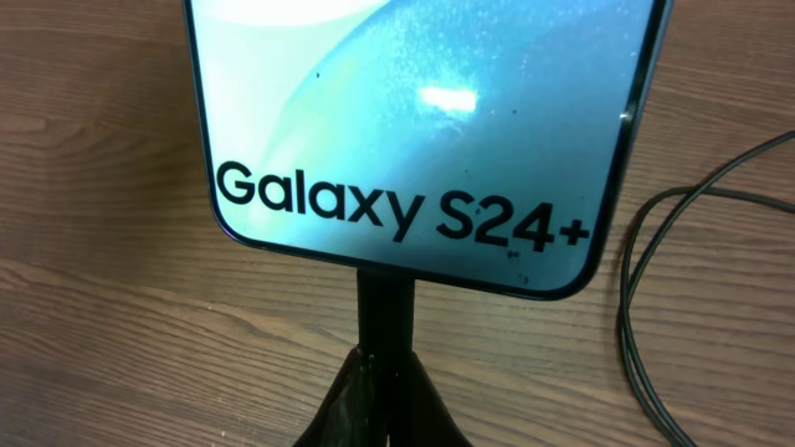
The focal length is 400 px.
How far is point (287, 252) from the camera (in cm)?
7.9
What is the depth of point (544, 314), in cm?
27.5
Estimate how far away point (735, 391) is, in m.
0.253
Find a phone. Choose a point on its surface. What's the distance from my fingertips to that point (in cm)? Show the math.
Where the fingertips would meet: at (393, 370), depth ~ 9.5 cm
Phone: at (420, 123), depth ~ 6.3 cm
Ahead = object depth - fingertip depth = 6.3 - 9.5 = -3.2 cm
Right of the fingertips ~ 0.4 cm
Down from the fingertips ~ -5.0 cm
Straight-line distance = sqrt(ahead**2 + right**2 + down**2) = sqrt((-3.2)**2 + 0.4**2 + (-5.0)**2) = 5.9 cm
